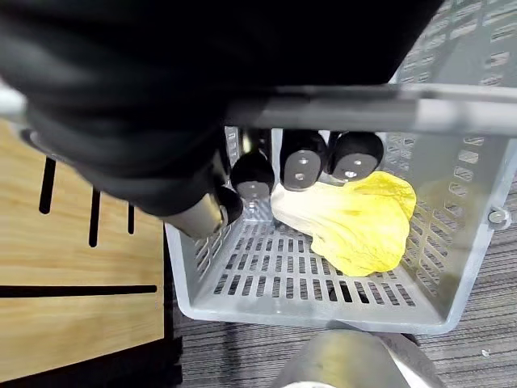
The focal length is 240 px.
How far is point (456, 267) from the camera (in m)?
0.222
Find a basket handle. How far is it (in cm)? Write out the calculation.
Position in the image: (387, 110)
Endpoints: (371, 131), (373, 86)
Size in the image = √((373 - 371)² + (131 - 86)²) = 45 px
Actual size ≈ 1.2 cm
Distance = focal length × actual size / size in the image = 240 × 1.2 / 45 = 6.4 cm
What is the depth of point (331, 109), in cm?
6.8
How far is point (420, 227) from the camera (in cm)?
26.9
